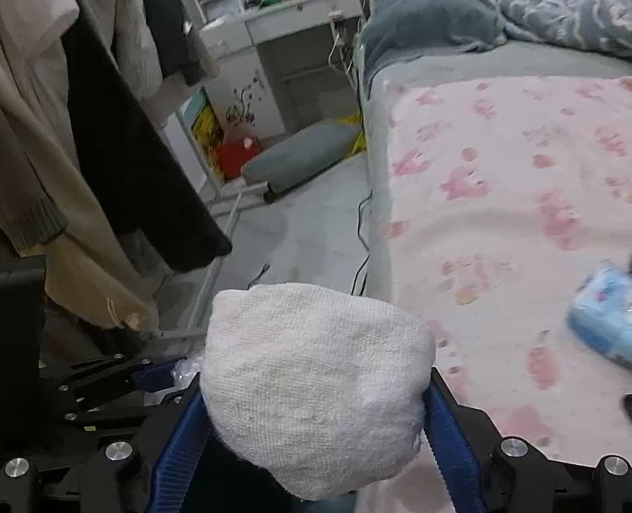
Find the depth of the point at 305,375. In cm, please. Roughly is fine. -> about 9 cm
Depth to the point at 610,327, please. In cm, please. Roughly is fine. -> about 17 cm
Depth reading at the point at 612,299, in cm? Roughly is fine. -> about 18 cm
Work out how far the point at 92,382 is from the point at 305,375. In cm, please. Roughly is fine. -> about 17 cm
In this picture, how far from the camera is the point at 294,227, in cm? Roughly is fine. -> about 119 cm
